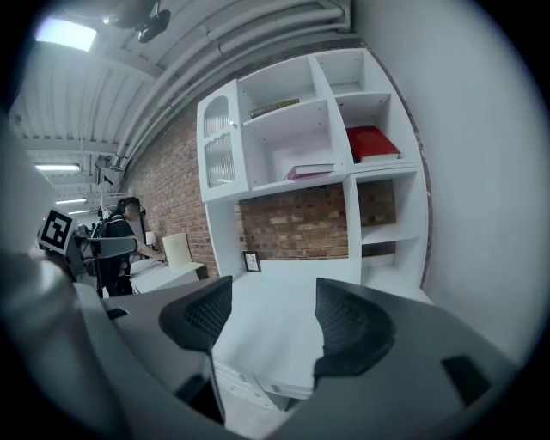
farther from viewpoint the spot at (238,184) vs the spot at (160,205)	The spot at (160,205).
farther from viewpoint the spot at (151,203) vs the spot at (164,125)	The spot at (151,203).
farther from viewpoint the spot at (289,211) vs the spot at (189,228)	The spot at (189,228).
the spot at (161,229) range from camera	1.44 meters.
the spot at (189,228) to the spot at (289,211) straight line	1.04 meters.
